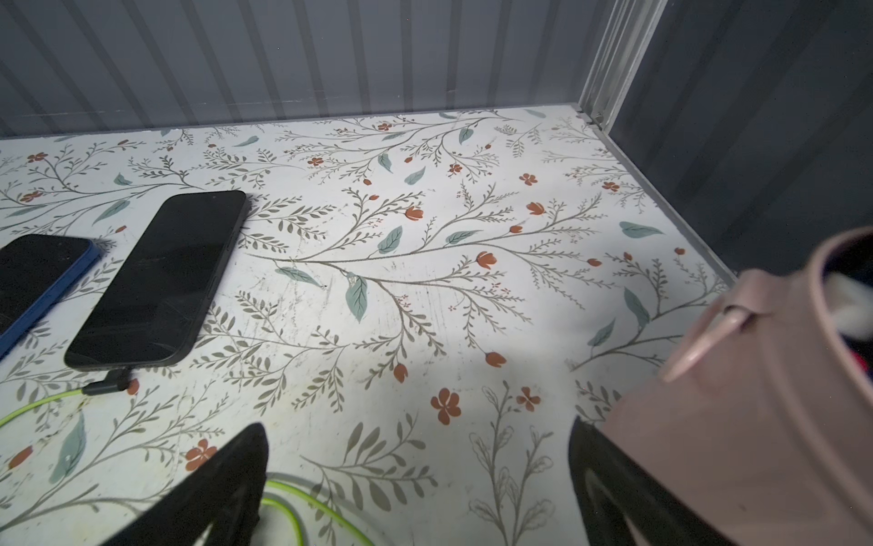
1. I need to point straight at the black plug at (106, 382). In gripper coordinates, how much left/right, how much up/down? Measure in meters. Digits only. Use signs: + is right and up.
(-0.179, -0.043)
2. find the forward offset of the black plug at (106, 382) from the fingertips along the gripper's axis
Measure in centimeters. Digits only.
6.3
